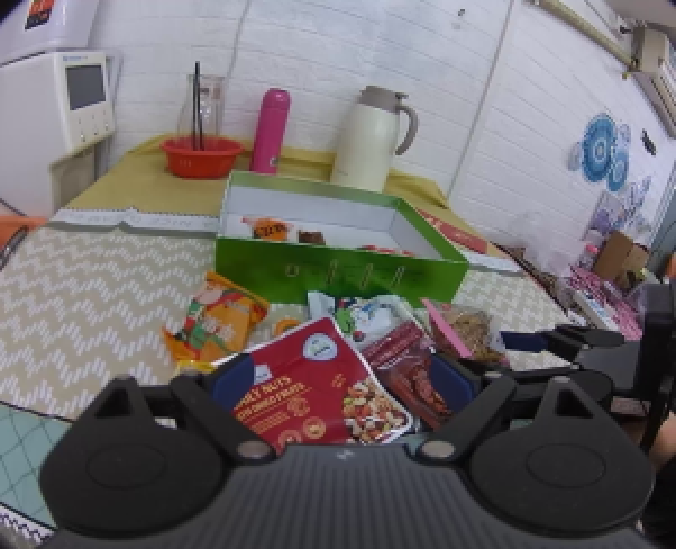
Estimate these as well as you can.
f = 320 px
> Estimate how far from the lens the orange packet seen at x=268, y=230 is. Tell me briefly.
Close to 34.8 centimetres.
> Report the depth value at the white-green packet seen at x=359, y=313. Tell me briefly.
Depth: 28.8 centimetres.
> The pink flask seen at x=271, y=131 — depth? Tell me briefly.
60.9 centimetres, roughly.
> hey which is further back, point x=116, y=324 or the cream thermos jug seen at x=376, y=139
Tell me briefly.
It would be the cream thermos jug seen at x=376, y=139.
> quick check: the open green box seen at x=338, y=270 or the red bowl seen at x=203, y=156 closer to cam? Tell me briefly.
That would be the open green box.
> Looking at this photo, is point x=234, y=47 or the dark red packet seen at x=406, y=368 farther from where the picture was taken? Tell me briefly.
My answer is point x=234, y=47.
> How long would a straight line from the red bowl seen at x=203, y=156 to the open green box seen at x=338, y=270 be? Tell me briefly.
My estimate is 40.6 centimetres.
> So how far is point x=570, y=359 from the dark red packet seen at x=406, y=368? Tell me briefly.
The distance is about 14.9 centimetres.
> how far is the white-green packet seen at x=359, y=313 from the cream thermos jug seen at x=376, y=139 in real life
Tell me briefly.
I'd say 49.8 centimetres.
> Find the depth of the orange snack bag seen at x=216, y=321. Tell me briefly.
Close to 24.1 centimetres.
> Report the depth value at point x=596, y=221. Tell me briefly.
Roughly 113.8 centimetres.
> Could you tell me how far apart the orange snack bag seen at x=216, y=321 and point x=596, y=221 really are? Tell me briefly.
roughly 160.3 centimetres
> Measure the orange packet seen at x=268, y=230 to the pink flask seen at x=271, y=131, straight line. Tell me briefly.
Best guess: 37.9 centimetres.
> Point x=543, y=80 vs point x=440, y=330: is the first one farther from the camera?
Yes.
